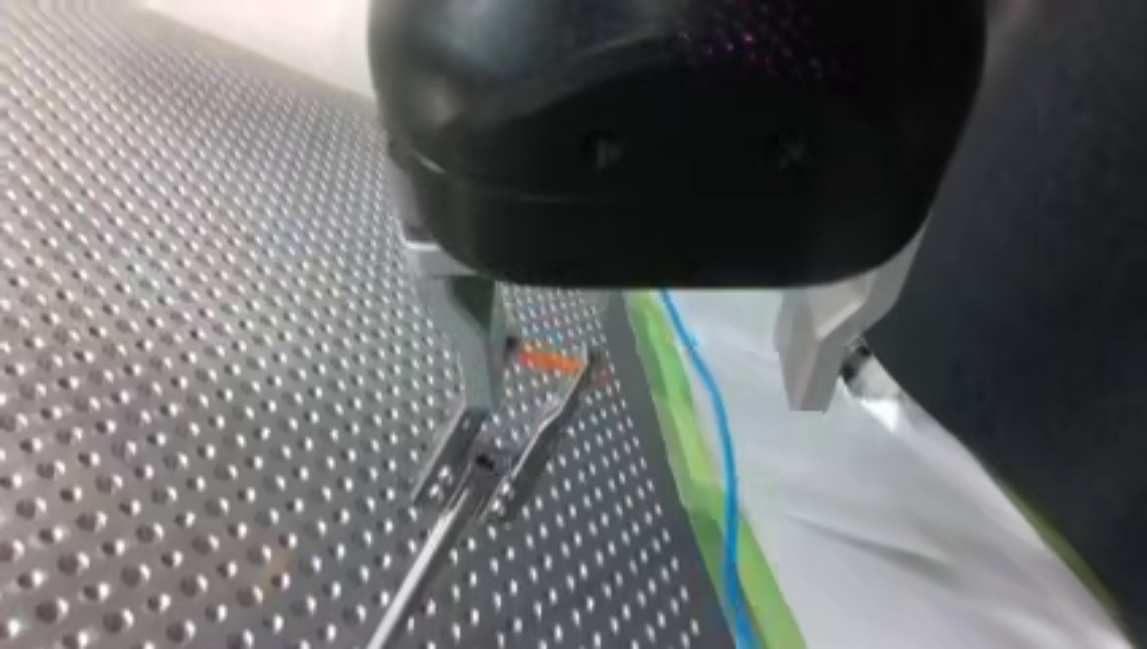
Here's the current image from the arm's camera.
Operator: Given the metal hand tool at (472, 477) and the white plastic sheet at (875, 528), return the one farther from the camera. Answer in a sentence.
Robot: I'd go with the white plastic sheet.
